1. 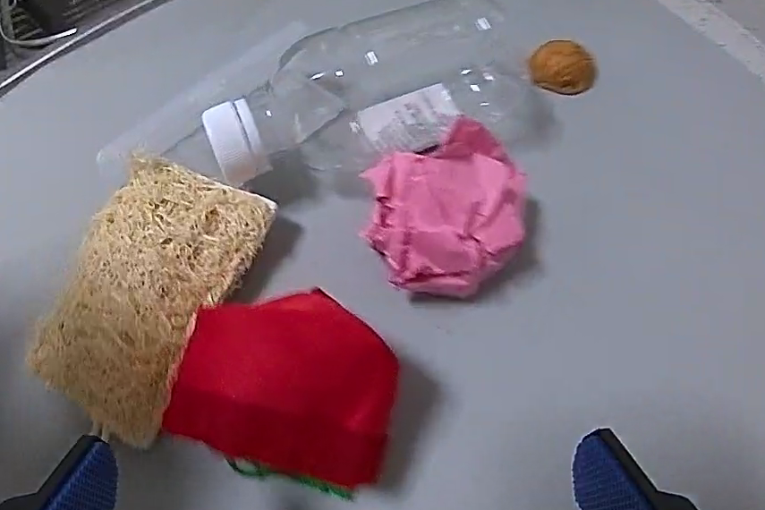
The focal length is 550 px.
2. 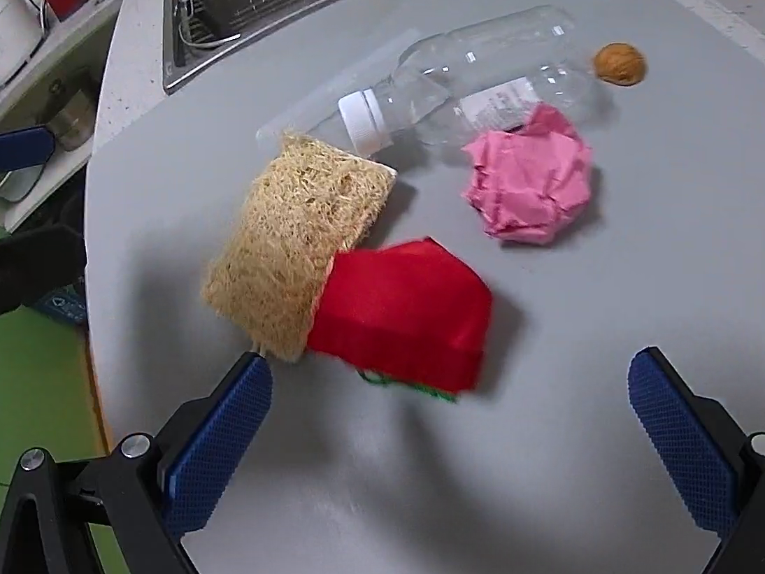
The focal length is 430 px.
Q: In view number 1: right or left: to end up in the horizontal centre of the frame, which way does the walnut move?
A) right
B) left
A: B
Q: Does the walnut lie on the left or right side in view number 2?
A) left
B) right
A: B
